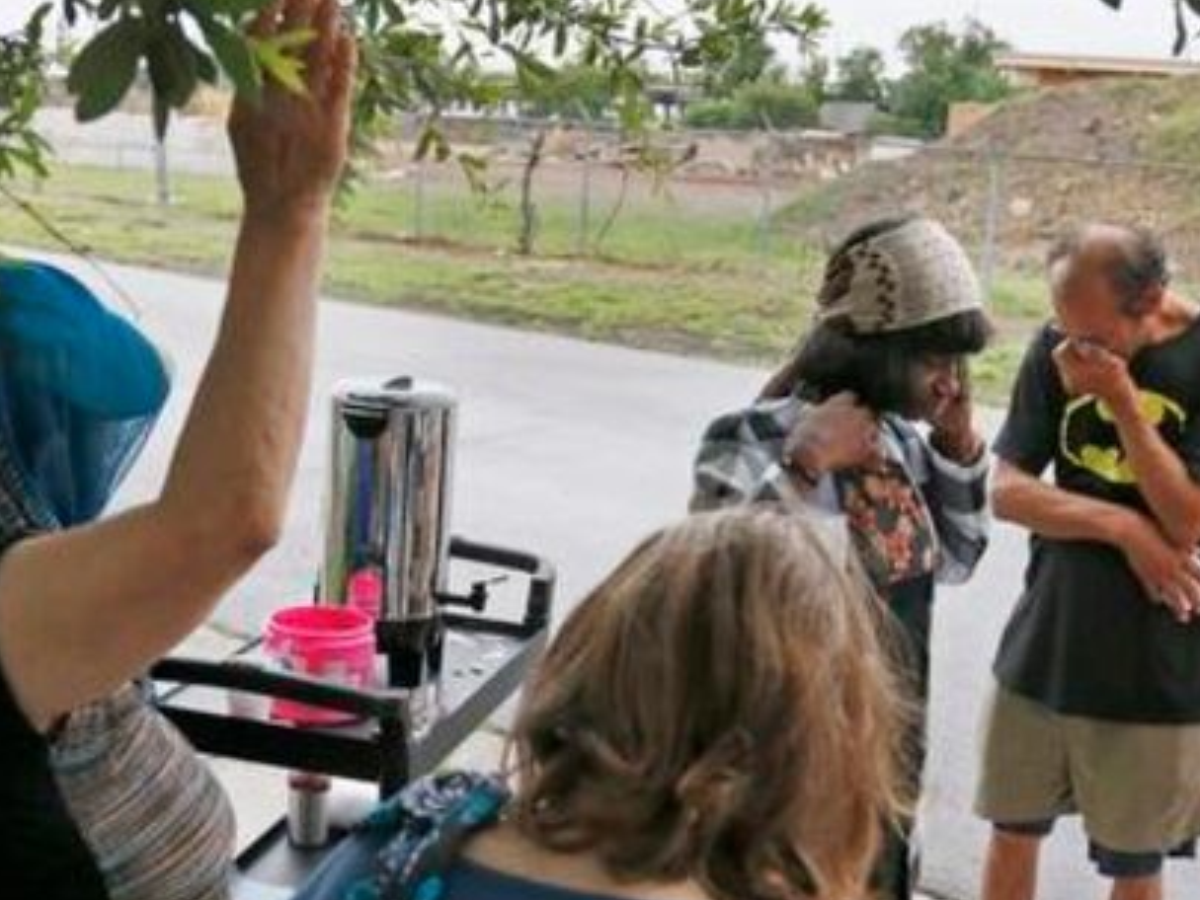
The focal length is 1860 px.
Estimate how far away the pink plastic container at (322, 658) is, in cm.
292.0
